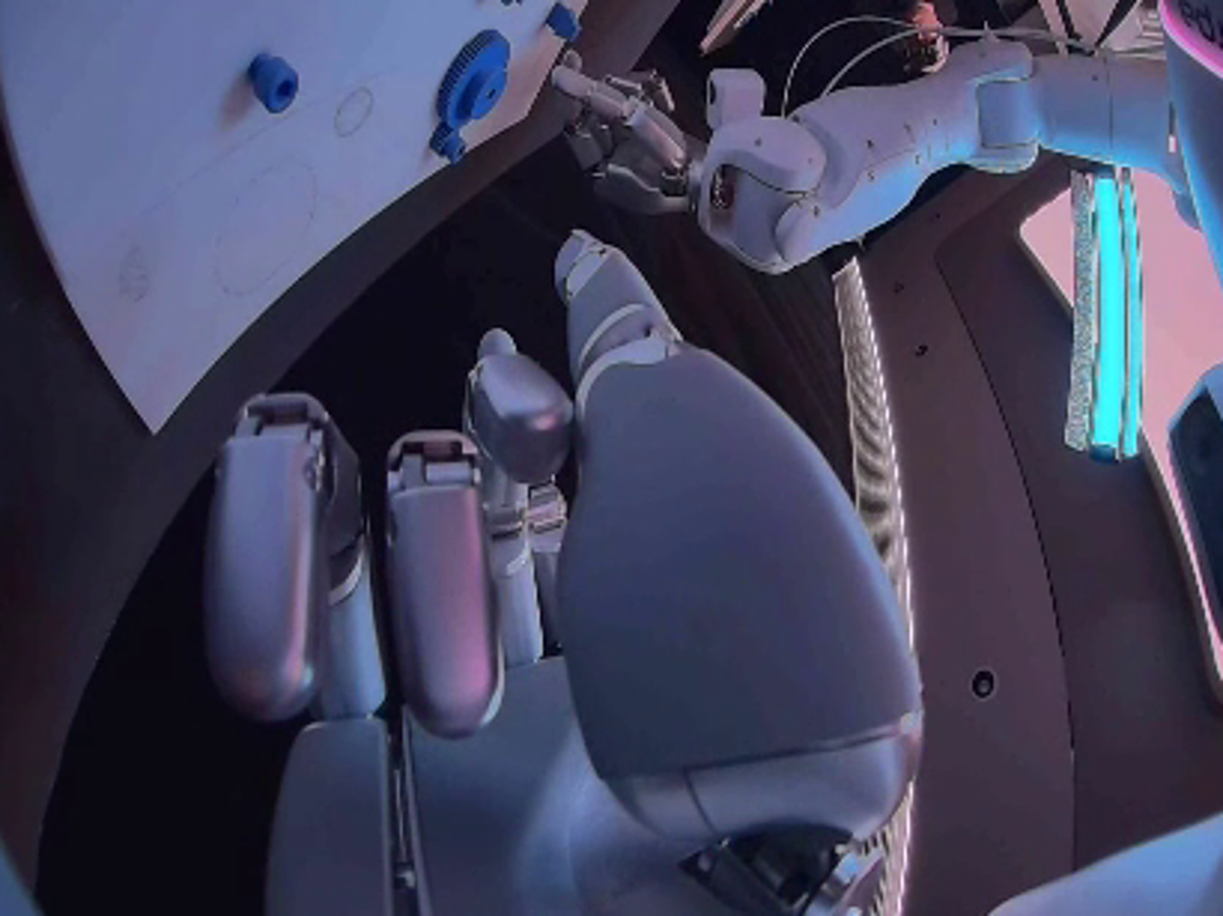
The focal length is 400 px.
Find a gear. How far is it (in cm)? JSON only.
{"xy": [472, 79], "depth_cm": 21.2}
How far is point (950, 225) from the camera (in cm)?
185.7
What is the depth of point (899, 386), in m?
1.653
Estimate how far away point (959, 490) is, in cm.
117.2
